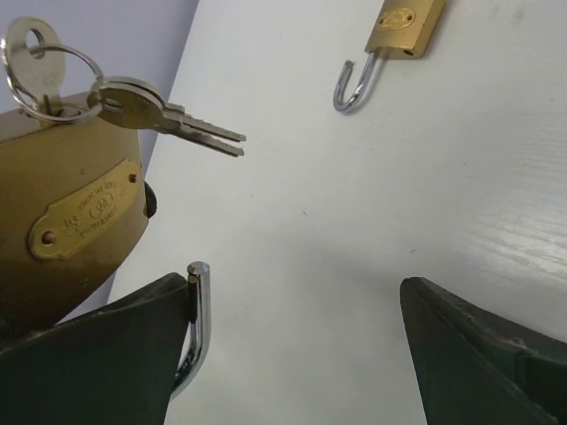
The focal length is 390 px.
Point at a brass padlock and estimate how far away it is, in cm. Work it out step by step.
Pixel: (69, 213)
Edge pixels: (68, 125), (68, 312)
Size in the image = 312 − 125 = 187 px
Actual size ≈ 5.0 cm
Depth = focal length × actual size ÷ size in the image = 390 × 5.0 ÷ 187 = 10.4 cm
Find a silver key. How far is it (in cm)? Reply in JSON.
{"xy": [38, 74], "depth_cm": 9.1}
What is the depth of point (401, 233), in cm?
22.6
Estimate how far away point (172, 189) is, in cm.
58.1
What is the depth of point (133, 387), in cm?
9.8
